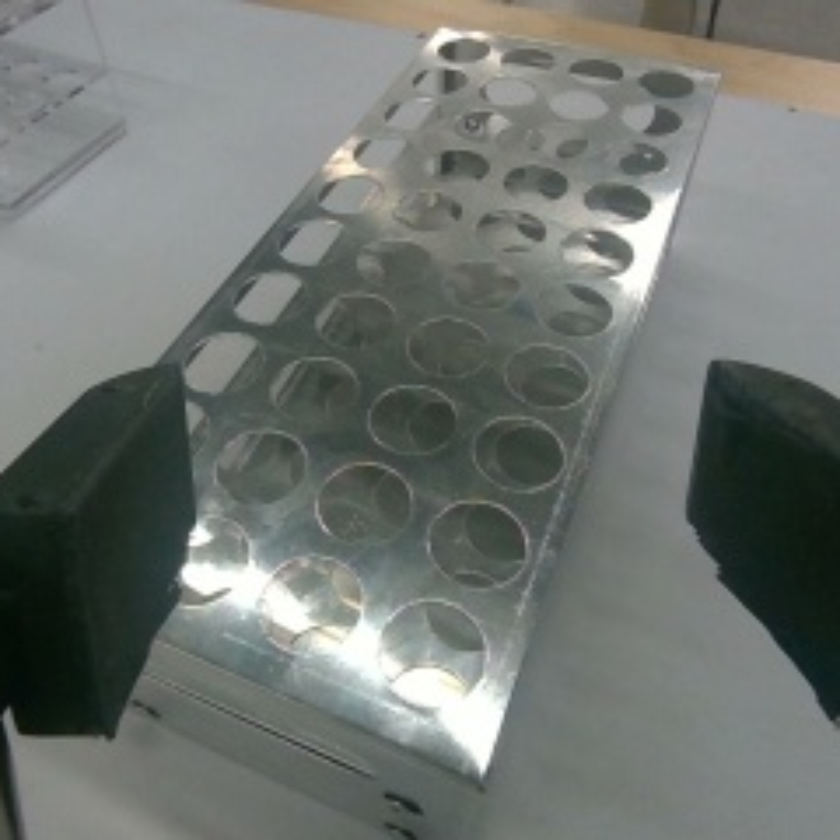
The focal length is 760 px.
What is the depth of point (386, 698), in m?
0.129
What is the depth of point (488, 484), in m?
0.155
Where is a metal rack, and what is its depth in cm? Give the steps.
Position in the image: (435, 351)
Edges: (189, 327), (586, 462)
Span in pixels = sqrt((586 - 189)**2 + (462 - 327)**2) = 419 px
Actual span ~ 9.8 cm
Distance = focal length * actual span / span in pixels = 760 * 9.8 / 419 = 17.8 cm
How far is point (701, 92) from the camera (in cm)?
24.5
